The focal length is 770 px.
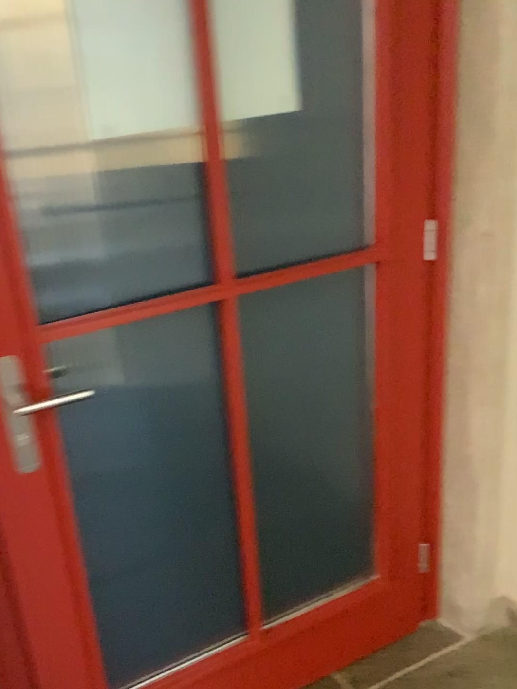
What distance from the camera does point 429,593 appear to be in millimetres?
2129

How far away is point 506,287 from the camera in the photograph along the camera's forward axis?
1853 mm

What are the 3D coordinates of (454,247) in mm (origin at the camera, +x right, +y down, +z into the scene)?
(437, -215, 1747)

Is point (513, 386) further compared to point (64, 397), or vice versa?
point (513, 386)

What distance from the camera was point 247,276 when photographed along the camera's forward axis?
1579mm

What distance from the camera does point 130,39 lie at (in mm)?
1339

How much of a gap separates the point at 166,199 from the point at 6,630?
899 millimetres

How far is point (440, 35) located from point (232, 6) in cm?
46

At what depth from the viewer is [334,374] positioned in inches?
71.1

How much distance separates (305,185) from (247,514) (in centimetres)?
71

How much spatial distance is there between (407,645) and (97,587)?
0.96 metres

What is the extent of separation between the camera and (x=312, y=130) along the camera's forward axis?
1.58 m

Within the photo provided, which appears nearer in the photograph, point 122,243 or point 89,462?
point 122,243

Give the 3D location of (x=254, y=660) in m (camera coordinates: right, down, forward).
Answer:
(-0.01, 0.77, 1.86)

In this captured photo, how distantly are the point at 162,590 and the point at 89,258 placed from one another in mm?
772

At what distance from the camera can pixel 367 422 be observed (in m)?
1.90

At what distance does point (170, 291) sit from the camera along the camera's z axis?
148 centimetres

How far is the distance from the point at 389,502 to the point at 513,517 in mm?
344

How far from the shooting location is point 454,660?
6.62 feet

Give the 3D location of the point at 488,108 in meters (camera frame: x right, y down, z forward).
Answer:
(0.48, -0.49, 1.65)

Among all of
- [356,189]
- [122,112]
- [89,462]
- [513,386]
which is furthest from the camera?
[513,386]

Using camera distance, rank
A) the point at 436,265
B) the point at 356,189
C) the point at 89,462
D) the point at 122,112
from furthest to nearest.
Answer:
the point at 436,265 → the point at 356,189 → the point at 89,462 → the point at 122,112

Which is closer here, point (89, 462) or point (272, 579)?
point (89, 462)
